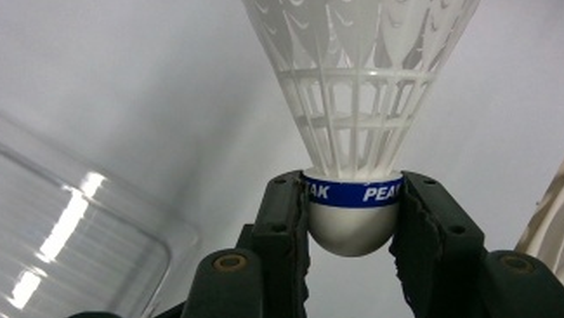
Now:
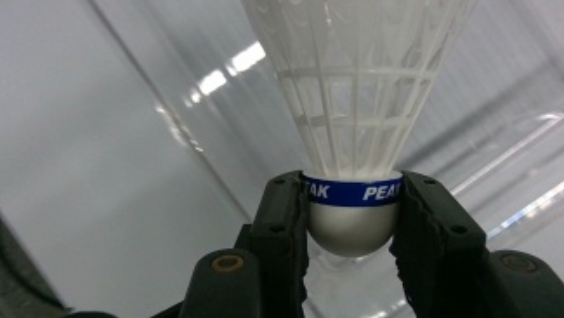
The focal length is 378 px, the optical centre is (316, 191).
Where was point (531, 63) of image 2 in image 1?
[154, 227]
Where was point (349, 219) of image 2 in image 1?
moved
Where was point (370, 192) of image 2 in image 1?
moved
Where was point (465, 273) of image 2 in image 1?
on the gripper
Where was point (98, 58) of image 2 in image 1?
out of view
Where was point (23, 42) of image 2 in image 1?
out of view
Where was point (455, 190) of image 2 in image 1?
out of view
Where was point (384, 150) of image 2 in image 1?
moved
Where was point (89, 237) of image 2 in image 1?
out of view
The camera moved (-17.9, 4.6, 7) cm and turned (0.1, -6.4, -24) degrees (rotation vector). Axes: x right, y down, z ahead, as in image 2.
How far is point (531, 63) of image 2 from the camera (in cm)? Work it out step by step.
Same point in image 1: (154, 227)
Lens distortion: small
Without the rotation = (154, 227) rotated by (-0.1, 6.4, 24) degrees = (200, 168)
Disparity in x = 200 - 531 = -331 px
Pixels from centre = 200 - 316 = -116 px
Depth = (focal length * move right - pixels from centre * move ahead) / disparity = (378 * (-17.9) - (-116) * 7) / (-331) = (-6766.2 - (-812)) / (-331) = -5954.2 / (-331) = 18.0 cm
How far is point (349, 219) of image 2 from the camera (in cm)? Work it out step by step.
Same point in image 1: it moved, so can't triangulate
Depth ~ 9.1 cm
